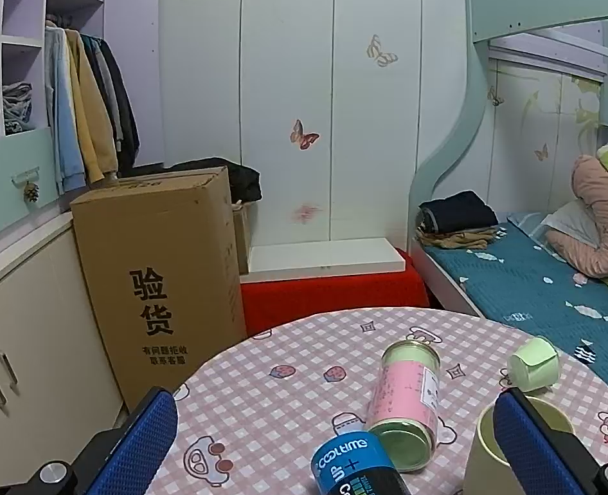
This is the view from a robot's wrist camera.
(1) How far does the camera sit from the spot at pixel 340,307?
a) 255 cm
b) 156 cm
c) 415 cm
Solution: b)
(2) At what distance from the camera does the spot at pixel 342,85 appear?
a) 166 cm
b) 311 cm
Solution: a)
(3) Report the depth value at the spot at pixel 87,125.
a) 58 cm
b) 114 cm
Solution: b)
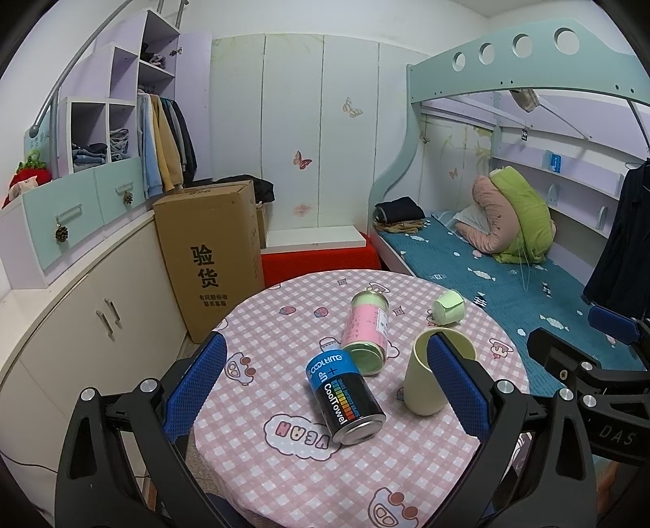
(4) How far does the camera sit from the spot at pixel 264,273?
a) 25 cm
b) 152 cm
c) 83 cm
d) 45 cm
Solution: b)
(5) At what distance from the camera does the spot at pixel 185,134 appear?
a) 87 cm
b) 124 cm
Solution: b)
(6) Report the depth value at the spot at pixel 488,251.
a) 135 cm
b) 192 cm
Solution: a)
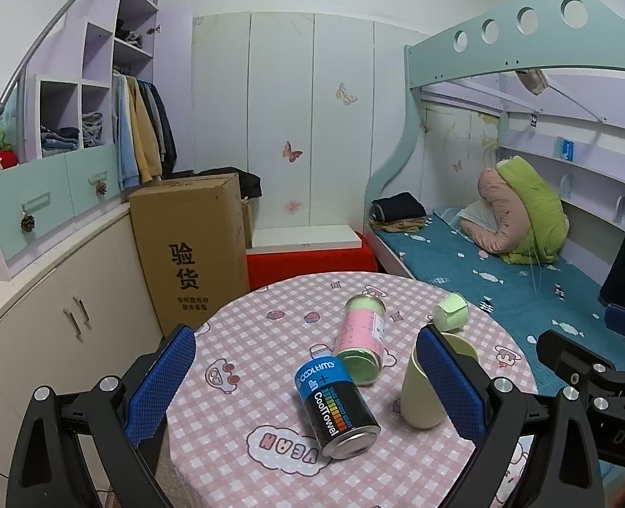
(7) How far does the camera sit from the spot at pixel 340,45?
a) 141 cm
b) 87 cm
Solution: a)
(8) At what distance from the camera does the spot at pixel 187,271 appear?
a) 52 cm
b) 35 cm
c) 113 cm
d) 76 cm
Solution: c)
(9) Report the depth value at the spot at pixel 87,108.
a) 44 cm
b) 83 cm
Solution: b)
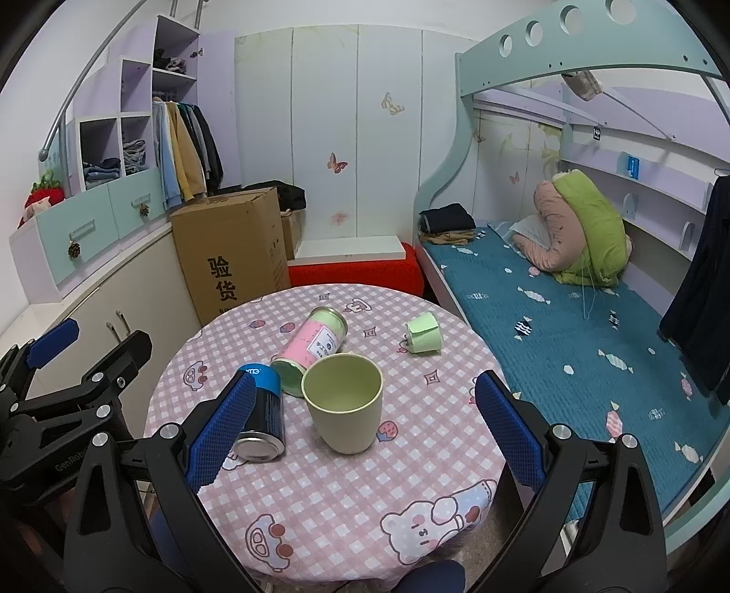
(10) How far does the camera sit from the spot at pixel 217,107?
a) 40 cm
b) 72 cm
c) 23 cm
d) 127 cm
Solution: d)
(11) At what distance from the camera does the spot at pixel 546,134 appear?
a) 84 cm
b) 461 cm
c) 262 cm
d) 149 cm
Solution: d)
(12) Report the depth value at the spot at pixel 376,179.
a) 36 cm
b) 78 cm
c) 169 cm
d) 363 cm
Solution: c)
